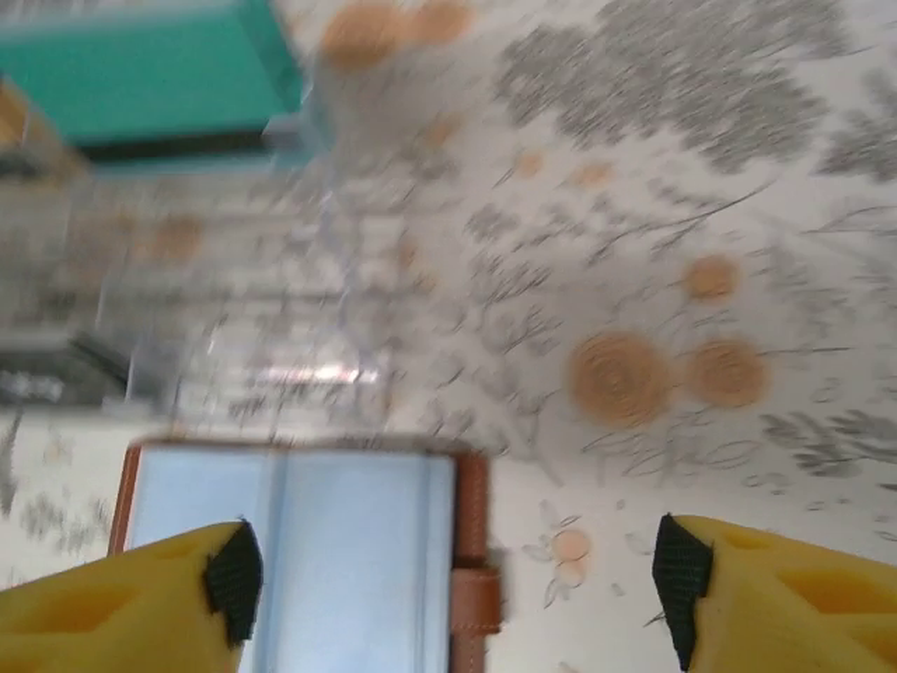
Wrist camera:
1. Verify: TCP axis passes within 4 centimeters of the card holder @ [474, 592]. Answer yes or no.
No
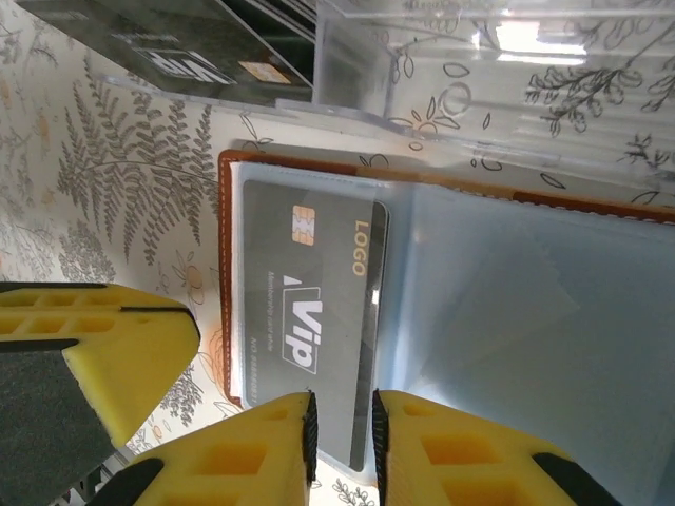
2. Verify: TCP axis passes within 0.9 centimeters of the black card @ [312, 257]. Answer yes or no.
No
